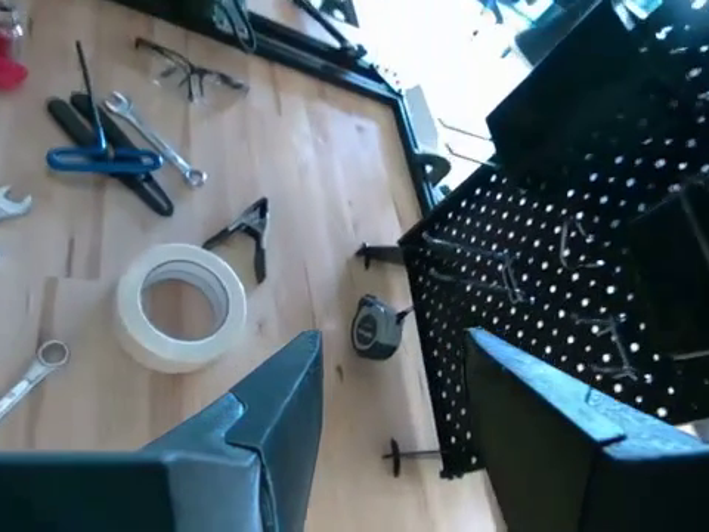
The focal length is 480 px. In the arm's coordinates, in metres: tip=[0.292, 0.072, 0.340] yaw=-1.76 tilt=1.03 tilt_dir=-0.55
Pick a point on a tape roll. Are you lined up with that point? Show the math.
Tape roll: at (177, 302)
Going straight down, the gripper lands at: (129, 506)
Gap right in the image ≈ 0.002 m
Gap up in the image ≈ 0.182 m
Image right, in the arm's axes = (cos(yaw), sin(yaw)) = (cos(-1.76), sin(-1.76)) = (-0.188, -0.982)
Image up, in the arm's axes = (-sin(yaw), cos(yaw)) = (0.982, -0.188)
Move = gap right × image right + gap up × image up = 0.002 × (-0.188, -0.982) + 0.182 × (0.982, -0.188) = (0.178, -0.036) m
Target = tip + move = (0.292, 0.072) + (0.178, -0.036) = (0.470, 0.036) m
Length of the move = √(0.178² + (-0.036)²) = 0.182 m
Lined up (within 0.02 m)? 0.182 ≥ 0.02, so no
